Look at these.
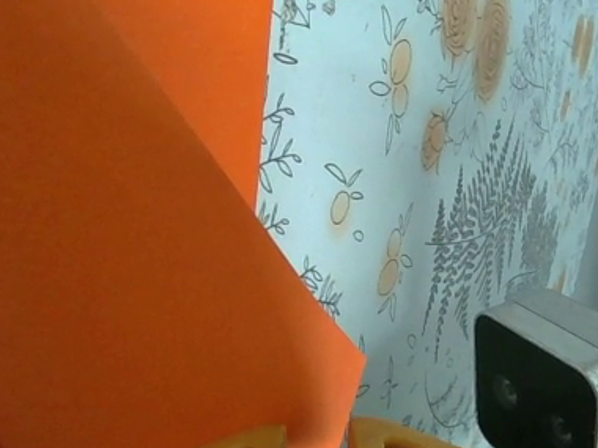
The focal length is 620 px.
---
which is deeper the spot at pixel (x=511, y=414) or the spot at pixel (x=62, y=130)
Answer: The spot at pixel (x=511, y=414).
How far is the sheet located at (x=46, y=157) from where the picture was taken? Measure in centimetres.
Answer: Around 6.8 cm.
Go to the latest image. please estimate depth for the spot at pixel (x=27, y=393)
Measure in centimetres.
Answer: Around 7.4 cm.
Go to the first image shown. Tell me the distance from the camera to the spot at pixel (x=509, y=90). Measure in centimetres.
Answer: Around 25.3 cm.
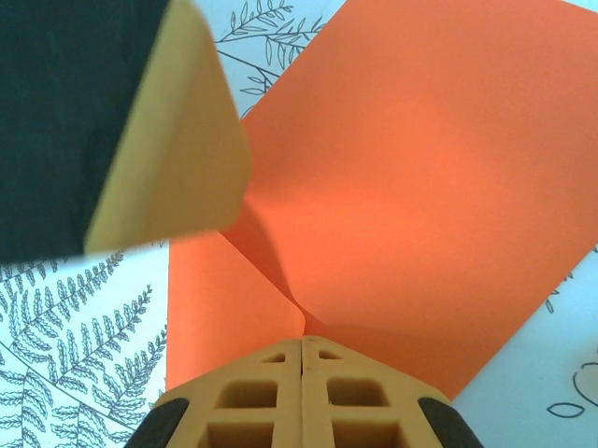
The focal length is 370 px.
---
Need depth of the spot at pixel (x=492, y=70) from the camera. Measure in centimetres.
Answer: Around 10.1 cm.
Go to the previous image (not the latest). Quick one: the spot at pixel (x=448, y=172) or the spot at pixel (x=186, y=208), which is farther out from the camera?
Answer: The spot at pixel (x=448, y=172).
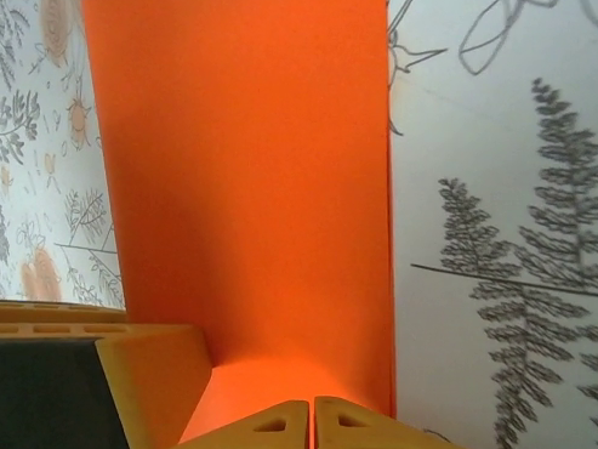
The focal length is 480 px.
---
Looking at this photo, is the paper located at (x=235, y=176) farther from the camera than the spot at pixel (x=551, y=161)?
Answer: Yep.
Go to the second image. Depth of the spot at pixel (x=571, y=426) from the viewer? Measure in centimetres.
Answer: Around 8.1 cm.
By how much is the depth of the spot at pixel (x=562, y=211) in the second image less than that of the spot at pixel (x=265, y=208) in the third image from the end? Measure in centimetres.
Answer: 2.8 cm.
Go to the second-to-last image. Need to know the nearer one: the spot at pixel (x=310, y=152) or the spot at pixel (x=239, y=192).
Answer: The spot at pixel (x=239, y=192).
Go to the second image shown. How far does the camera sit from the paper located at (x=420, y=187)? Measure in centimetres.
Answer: Around 10.0 cm.
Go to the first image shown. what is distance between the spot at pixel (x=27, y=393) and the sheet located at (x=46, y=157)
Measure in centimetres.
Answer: Around 2.8 cm.
